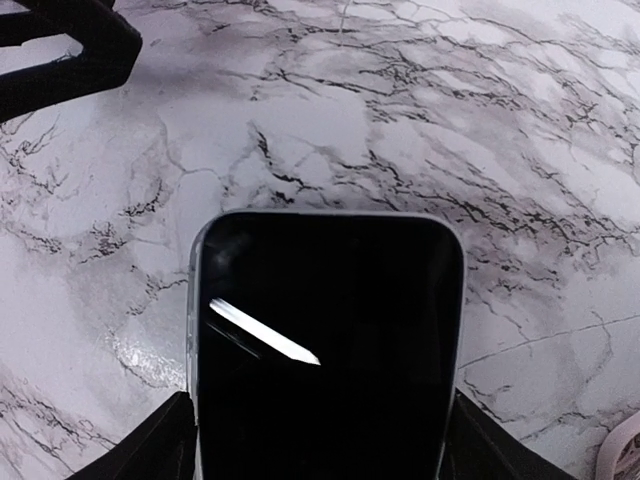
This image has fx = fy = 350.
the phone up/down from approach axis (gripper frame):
up 0.6 in
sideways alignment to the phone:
right 0.1 in
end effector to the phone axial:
0.7 in
